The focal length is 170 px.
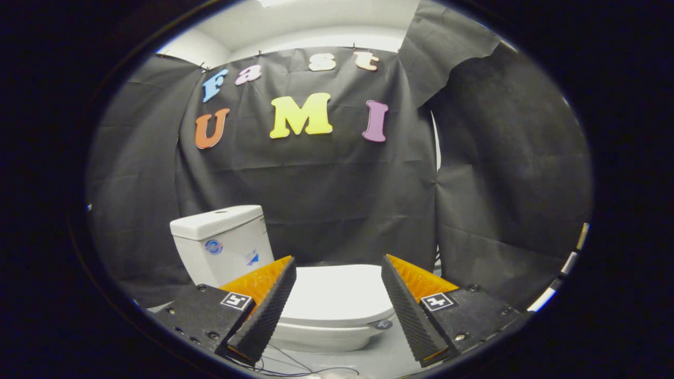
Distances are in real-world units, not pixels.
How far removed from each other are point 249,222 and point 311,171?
0.575 meters

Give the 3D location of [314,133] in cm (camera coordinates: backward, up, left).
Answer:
(-96.8, 38.1, 13.5)

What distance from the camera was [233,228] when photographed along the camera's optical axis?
416mm

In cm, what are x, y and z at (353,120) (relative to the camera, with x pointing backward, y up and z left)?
(-96.8, 49.0, -10.1)

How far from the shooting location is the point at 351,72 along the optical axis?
2.971 feet

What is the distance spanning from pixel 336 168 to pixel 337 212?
31.0cm

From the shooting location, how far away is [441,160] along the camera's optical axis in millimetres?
939

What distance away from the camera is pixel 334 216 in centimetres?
106.1

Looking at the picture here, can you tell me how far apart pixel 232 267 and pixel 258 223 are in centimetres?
24.1

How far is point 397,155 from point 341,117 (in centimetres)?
44.5

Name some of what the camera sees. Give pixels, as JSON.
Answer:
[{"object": "pale floor", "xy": [369, 364]}, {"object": "bowl", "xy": [327, 335]}]

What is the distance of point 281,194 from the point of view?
103.0 cm

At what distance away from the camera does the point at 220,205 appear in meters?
0.944

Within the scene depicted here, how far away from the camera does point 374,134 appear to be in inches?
38.79

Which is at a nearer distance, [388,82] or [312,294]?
[312,294]

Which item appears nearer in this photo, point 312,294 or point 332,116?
point 312,294

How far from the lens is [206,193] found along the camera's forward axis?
891mm
